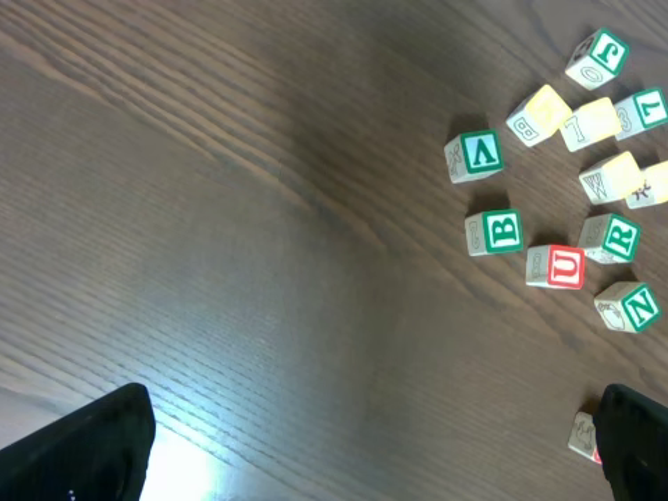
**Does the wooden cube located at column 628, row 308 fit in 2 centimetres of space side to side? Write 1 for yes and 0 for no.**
0

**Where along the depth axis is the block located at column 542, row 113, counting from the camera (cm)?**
33.8 centimetres

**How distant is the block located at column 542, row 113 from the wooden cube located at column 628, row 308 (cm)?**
16.2 centimetres

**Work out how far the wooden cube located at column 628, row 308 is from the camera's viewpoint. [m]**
0.343 metres

